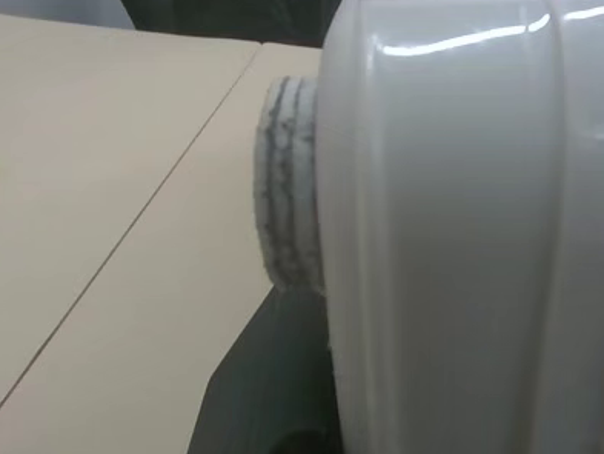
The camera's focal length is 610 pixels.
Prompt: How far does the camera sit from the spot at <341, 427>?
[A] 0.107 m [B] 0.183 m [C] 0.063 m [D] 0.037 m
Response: C

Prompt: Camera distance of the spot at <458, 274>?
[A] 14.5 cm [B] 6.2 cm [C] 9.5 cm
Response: B

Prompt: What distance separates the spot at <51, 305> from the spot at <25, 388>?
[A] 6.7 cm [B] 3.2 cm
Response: A

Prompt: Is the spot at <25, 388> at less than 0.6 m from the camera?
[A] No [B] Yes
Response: B

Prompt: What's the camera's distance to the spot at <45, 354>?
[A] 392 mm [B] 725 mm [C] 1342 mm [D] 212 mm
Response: A

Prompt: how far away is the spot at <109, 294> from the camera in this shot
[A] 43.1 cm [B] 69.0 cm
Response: A

